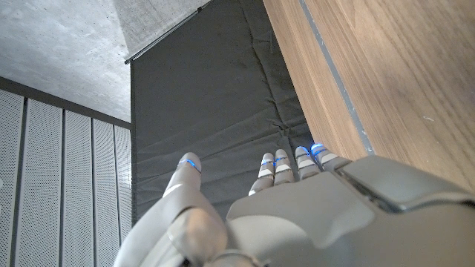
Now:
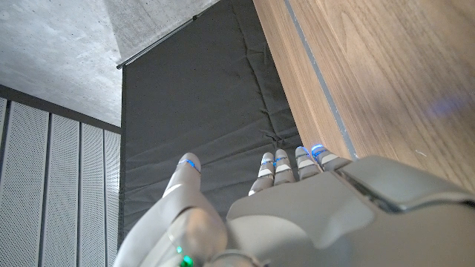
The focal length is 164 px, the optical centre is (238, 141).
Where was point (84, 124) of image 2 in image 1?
[95, 120]
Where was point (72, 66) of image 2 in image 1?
[82, 62]
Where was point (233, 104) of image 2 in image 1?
[239, 95]
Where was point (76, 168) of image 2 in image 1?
[89, 162]
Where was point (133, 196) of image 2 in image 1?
[145, 186]
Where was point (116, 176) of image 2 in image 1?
[128, 169]
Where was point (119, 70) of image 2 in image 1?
[127, 65]
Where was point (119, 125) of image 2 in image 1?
[128, 121]
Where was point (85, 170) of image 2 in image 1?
[98, 164]
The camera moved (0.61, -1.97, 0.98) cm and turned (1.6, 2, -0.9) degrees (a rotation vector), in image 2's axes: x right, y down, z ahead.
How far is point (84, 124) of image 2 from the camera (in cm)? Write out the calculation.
Match in image 1: (95, 120)
Lens distortion: small
With the camera's turn undone = (95, 120) rotated by (-1.6, -2, 0.9) degrees = (85, 122)
Parallax in y = 122 - 124 = -2 px, too small to triangulate
Estimated depth ~ 141.8 cm
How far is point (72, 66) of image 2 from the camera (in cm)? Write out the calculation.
Match in image 1: (82, 62)
Lens distortion: small, but non-square pixels can throw off triangulation
Estimated depth ~ 101.5 cm
